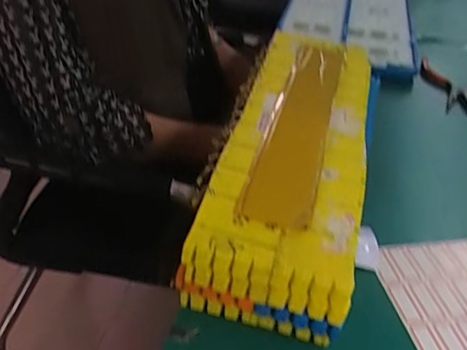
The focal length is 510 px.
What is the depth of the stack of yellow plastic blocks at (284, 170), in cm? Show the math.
Edges: (335, 44), (253, 326)
Real size ~ 24.0 cm
Size in pixels = sqrt((335 - 253)**2 + (326 - 44)**2) = 294 px
Depth = focal length * real size / size in pixels = 510 * 24.0 / 294 = 41.6 cm
